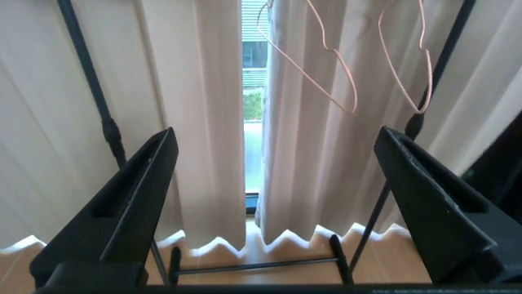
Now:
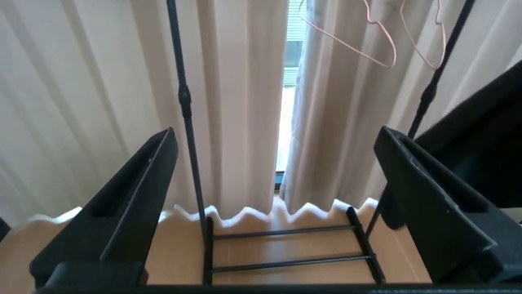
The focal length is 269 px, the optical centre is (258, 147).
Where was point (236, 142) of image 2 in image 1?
[198, 170]
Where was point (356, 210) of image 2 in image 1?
[340, 238]
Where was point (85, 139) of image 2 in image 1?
[25, 167]
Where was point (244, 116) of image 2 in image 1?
[205, 142]
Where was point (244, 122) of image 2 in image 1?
[206, 149]
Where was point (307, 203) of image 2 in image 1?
[286, 231]
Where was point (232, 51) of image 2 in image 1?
[181, 71]
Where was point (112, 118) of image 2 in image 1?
[51, 145]
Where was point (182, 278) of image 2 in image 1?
out of view
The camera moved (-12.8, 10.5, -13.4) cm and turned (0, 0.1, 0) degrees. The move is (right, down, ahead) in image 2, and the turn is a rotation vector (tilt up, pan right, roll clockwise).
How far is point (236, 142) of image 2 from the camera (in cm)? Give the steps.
In image 1: (198, 170)
Lens distortion: small
Without the rotation = (198, 170) rotated by (0, -0.1, 0) degrees = (198, 170)
Shift in x = 198 - 236 = -38 px
Pixels from centre = 198 - 258 = -60 px
Depth = (focal length · move right - pixels from centre · move ahead) / shift = (269 · (-12.8) - (-60) · (-13.4)) / (-38) = (-3443.2 - 804) / (-38) = -4247.2 / (-38) = 111.8 cm
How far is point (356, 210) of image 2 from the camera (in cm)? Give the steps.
In image 1: (340, 238)
Lens distortion: small
Without the rotation = (340, 238) rotated by (0, -0.1, 0) degrees = (339, 238)
Shift in y = 238 - 210 = 28 px
Pixels from centre = 238 - 147 = 91 px
Depth = (focal length · move down - pixels from centre · move ahead) / shift = (269 · 10.5 - 91 · (-13.4)) / 28 = (2824.5 - (-1219.4)) / 28 = 4043.9 / 28 = 144.4 cm
